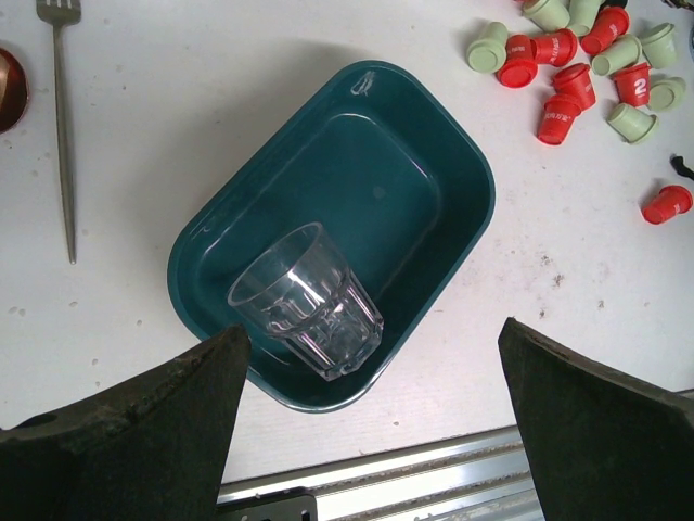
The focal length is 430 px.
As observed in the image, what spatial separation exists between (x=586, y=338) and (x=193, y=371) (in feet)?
1.506

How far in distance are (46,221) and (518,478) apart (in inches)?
18.27

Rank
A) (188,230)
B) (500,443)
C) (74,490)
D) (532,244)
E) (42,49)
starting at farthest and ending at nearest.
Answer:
(532,244), (500,443), (42,49), (188,230), (74,490)

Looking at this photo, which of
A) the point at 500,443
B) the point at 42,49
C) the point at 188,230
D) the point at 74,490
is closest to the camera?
the point at 74,490

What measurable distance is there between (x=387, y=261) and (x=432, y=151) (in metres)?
0.103

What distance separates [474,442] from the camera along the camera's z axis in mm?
399

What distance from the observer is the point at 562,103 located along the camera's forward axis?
1.396 feet

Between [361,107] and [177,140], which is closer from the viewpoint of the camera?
[177,140]

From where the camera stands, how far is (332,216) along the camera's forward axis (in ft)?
1.185

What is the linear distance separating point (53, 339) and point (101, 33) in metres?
0.224

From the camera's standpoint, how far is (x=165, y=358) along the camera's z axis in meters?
0.315

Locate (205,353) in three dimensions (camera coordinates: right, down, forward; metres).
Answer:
(-0.038, 0.024, 0.114)

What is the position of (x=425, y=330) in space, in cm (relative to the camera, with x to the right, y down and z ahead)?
(7.1, 6.2, 38.9)

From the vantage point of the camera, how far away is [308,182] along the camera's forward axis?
35.5 centimetres

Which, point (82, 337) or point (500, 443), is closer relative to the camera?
point (82, 337)

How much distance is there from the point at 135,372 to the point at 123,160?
15.6cm

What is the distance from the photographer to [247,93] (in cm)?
34.4

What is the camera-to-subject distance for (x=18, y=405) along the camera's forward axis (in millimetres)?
282

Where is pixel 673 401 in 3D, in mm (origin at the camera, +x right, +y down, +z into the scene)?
(55, 23, 70)

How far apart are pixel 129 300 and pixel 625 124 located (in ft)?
1.717

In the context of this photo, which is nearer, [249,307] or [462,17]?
[249,307]

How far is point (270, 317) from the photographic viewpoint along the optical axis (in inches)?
10.75

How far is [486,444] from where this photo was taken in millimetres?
403
